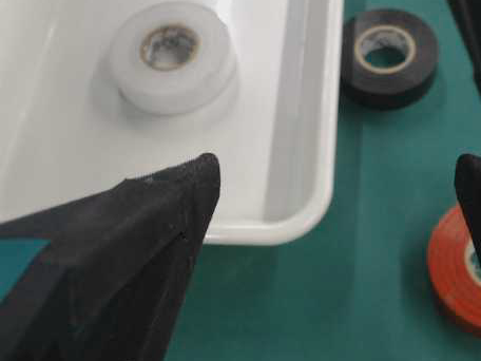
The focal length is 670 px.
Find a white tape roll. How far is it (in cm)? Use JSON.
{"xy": [172, 54], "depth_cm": 43.1}
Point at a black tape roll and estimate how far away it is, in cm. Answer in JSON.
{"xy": [395, 88], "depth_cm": 40.2}
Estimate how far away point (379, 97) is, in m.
0.40
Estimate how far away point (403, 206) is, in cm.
38.0
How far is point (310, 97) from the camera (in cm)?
39.4
